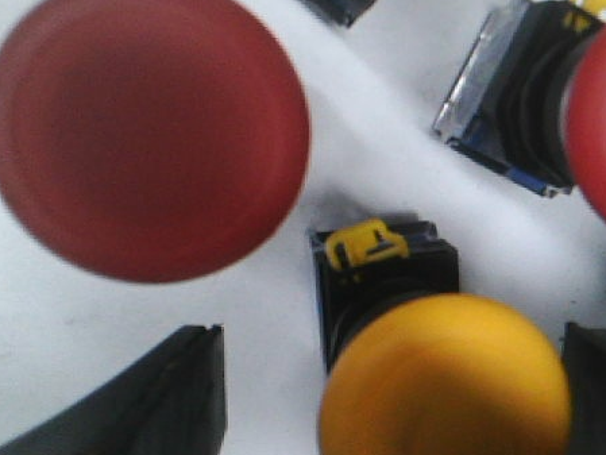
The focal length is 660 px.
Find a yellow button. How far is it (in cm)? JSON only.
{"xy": [446, 411], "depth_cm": 9.6}
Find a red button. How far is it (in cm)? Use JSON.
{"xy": [146, 123], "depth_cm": 8.0}
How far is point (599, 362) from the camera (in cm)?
10.6
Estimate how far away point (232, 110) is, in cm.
8.2
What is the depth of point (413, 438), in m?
0.10
